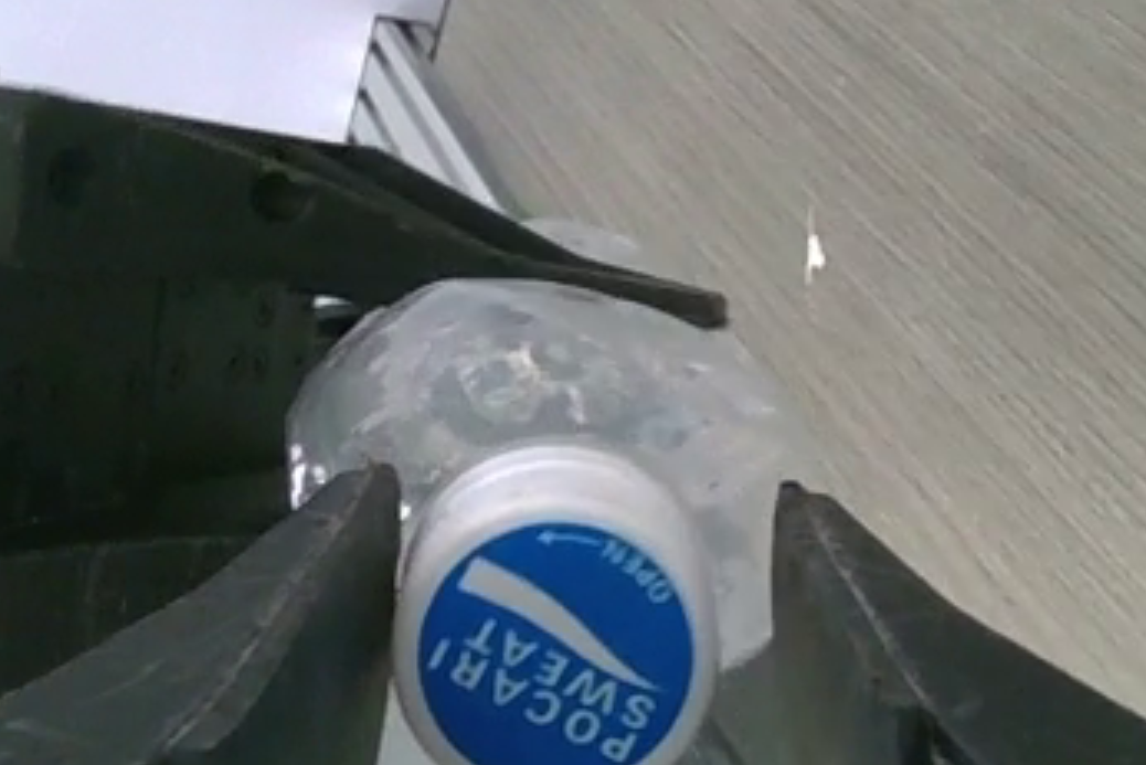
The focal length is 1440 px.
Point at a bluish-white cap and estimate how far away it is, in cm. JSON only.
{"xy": [558, 637], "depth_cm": 13.4}
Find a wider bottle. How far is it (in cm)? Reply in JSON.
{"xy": [607, 514], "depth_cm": 13.4}
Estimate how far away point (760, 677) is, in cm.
46.8
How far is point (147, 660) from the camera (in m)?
0.09
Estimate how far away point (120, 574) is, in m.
0.20
